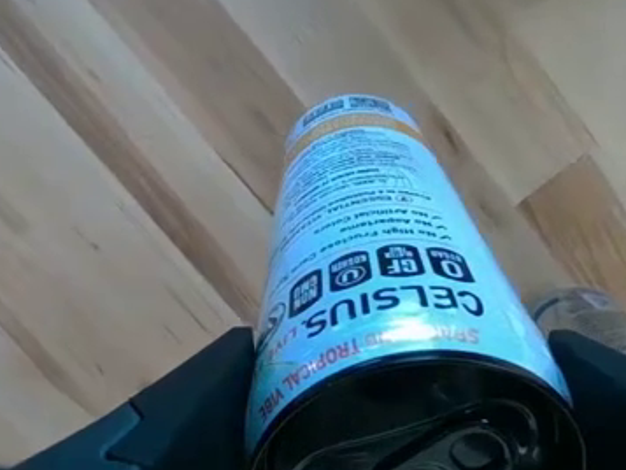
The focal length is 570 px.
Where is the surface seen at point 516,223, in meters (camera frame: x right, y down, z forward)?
(0.091, -0.005, 0.246)

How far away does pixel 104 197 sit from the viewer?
10.71 inches

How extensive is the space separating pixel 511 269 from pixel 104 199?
18.9 centimetres

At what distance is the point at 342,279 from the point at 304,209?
0.104 feet

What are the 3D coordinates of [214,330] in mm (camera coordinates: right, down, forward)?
(-46, 46, 277)

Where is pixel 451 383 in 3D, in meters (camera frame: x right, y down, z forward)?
(0.020, 0.022, 0.081)

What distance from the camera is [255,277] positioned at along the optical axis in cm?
26.9

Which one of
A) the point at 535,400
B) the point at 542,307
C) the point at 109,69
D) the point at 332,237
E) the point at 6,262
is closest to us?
the point at 535,400

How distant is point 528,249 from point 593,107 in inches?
2.60

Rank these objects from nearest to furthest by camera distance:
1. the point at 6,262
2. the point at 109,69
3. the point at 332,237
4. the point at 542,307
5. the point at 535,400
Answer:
the point at 535,400
the point at 332,237
the point at 542,307
the point at 109,69
the point at 6,262

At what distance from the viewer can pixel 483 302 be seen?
88 mm

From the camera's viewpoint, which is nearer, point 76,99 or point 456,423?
point 456,423

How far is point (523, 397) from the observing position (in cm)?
8.0

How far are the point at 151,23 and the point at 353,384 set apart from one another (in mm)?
219

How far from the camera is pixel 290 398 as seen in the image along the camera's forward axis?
8.0cm

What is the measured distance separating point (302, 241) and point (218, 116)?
16.0 centimetres

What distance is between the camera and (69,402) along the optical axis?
0.970 ft

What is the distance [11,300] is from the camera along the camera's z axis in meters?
0.29

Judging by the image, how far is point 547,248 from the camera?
24.6 cm

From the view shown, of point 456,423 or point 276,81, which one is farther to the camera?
point 276,81

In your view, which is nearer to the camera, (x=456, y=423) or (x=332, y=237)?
(x=456, y=423)

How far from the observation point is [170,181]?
0.27 metres

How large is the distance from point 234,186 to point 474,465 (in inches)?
7.69
